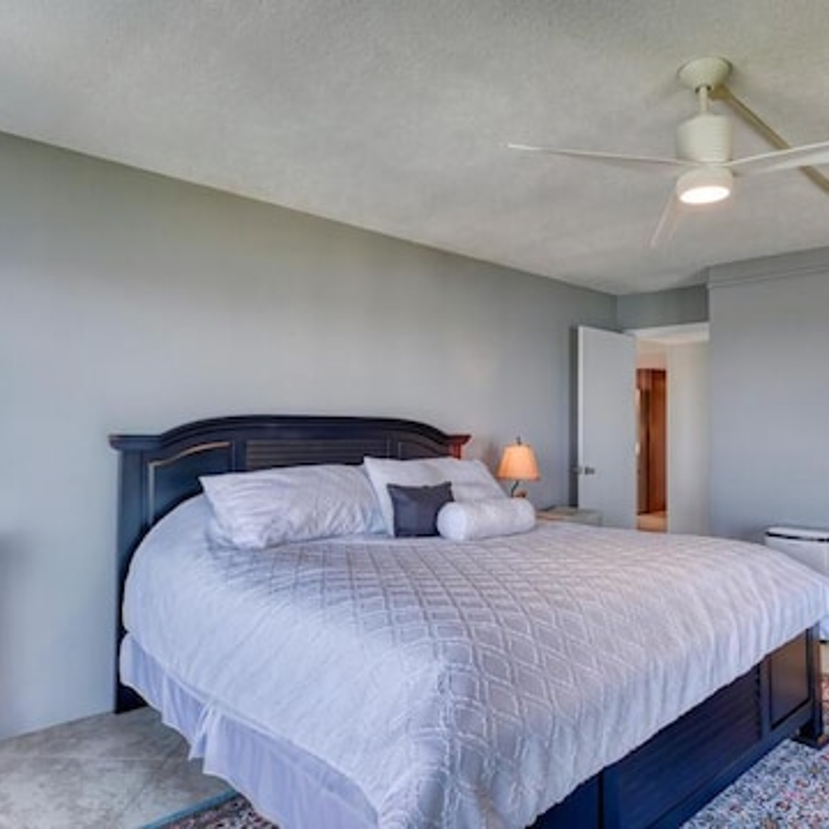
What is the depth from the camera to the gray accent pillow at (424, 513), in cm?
296.5
